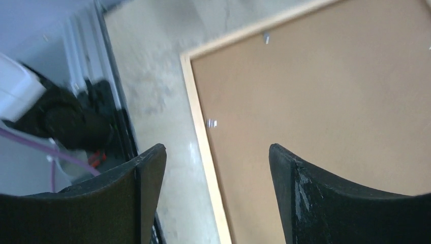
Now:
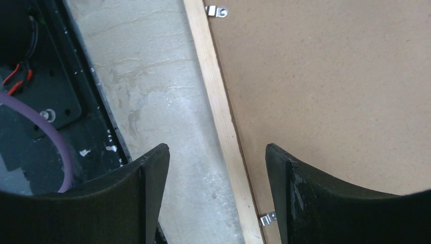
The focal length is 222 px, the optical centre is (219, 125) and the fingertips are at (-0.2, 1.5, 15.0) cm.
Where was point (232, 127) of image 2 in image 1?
[219, 195]
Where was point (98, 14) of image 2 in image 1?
[146, 122]
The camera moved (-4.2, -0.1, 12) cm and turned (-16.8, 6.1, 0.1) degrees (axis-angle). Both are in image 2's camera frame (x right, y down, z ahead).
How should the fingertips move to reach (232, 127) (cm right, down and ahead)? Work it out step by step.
Same point in image 1: (219, 195)
Lens distortion: small
With the camera's turn undone = (219, 195) rotated by (16.8, -6.1, -0.1) degrees = (196, 128)
Parallax in x = 196 - 232 = -36 px
Pixels from centre = 196 - 219 = -23 px
Depth = (focal length * move right - pixels from centre * move ahead) / parallax = (222 * (-4.2) - (-23) * 12) / (-36) = (-932.4 - (-276)) / (-36) = -656.4 / (-36) = 18.2 cm
Right of the camera = (x - centre x) * depth / focal length = (232 - 219) * 18.2 / 222 = 1.1 cm
Down from the camera = (y - centre y) * depth / focal length = (127 - 125) * 18.2 / 222 = 0.2 cm
Offset = (right, down, depth) - fingertips = (1.1, 0.2, 18.2) - (-0.2, 1.5, 15.0) = (1.3, -1.3, 3.2) cm
Is that point where the fingertips would close? no
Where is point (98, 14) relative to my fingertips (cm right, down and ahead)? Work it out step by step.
Same point in image 1: (146, 122)
Lens distortion: small
With the camera's turn undone = (146, 122) rotated by (16.8, -6.1, -0.1) degrees = (114, 53)
Parallax in y = 53 - 14 = 39 px
Pixels from centre = 53 - 125 = -72 px
Depth = (focal length * move down - pixels from centre * move ahead) / parallax = (222 * (-0.1) - (-72) * 12) / 39 = (-22.2 - (-864)) / 39 = 841.8 / 39 = 21.6 cm
Right of the camera: about -12.0 cm
Down from the camera: about -11.0 cm
Offset = (right, down, depth) - fingertips = (-12.0, -11.0, 21.6) - (-0.2, 1.5, 15.0) = (-11.8, -12.5, 6.6) cm
Is that point where the fingertips would close? no
